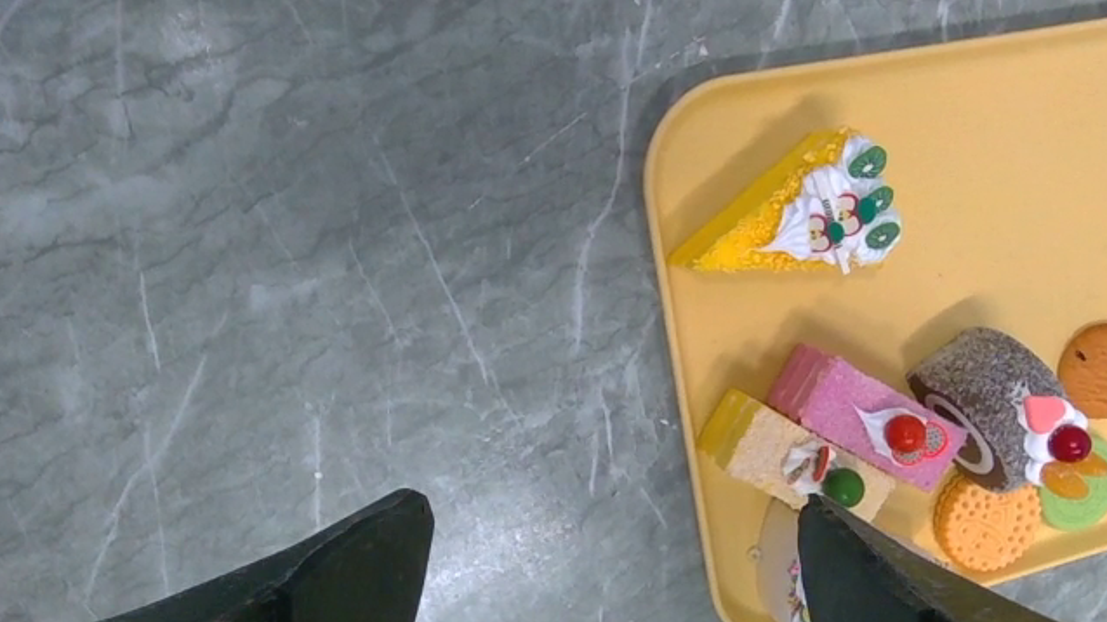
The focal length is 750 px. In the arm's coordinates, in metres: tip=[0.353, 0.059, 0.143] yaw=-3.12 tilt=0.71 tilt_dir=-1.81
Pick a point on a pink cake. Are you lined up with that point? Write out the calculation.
Pink cake: pixel (829, 397)
Spot straight below the gripper: (548, 391)
Error right in the picture ≈ 0.095 m
Error up in the picture ≈ 0.001 m
Picture right, in the arm's axes = (cos(yaw), sin(yaw)) = (cos(-3.12), sin(-3.12)) = (-1.000, -0.022)
Picture up, in the arm's axes = (-sin(yaw), cos(yaw)) = (0.022, -1.000)
Move = error right * picture right + error up * picture up = 0.095 * (-1.000, -0.022) + 0.001 * (0.022, -1.000) = (-0.095, -0.003) m
Target = tip + move = (0.353, 0.059) + (-0.095, -0.003) = (0.258, 0.056) m
Length of the move = sqrt((-0.095)^2 + (-0.003)^2) = 0.095 m
Lined up (within 0.02 m)? 0.095 >= 0.02, so no
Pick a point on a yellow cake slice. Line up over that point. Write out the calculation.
Yellow cake slice: pixel (814, 221)
Spot straight below the gripper: (548, 391)
Error right in the picture ≈ 0.082 m
Error up in the picture ≈ 0.060 m
Picture right, in the arm's axes = (cos(yaw), sin(yaw)) = (cos(-3.12), sin(-3.12)) = (-1.000, -0.022)
Picture up, in the arm's axes = (-sin(yaw), cos(yaw)) = (0.022, -1.000)
Move = error right * picture right + error up * picture up = 0.082 * (-1.000, -0.022) + 0.060 * (0.022, -1.000) = (-0.081, -0.062) m
Target = tip + move = (0.353, 0.059) + (-0.081, -0.062) = (0.272, -0.003) m
Length of the move = sqrt((-0.081)^2 + (-0.062)^2) = 0.102 m
Already lined up (within 0.02 m)? 0.102 >= 0.02, so no
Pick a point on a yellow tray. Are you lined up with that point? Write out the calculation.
Yellow tray: pixel (1064, 134)
Spot straight below the gripper: (548, 391)
Error right in the picture ≈ 0.205 m
Error up in the picture ≈ 0.098 m
Picture right, in the arm's axes = (cos(yaw), sin(yaw)) = (cos(-3.12), sin(-3.12)) = (-1.000, -0.022)
Picture up, in the arm's axes = (-sin(yaw), cos(yaw)) = (0.022, -1.000)
Move = error right * picture right + error up * picture up = 0.205 * (-1.000, -0.022) + 0.098 * (0.022, -1.000) = (-0.203, -0.103) m
Target = tip + move = (0.353, 0.059) + (-0.203, -0.103) = (0.150, -0.044) m
Length of the move = sqrt((-0.203)^2 + (-0.103)^2) = 0.228 m
Lined up (within 0.02 m)? 0.228 >= 0.02, so no
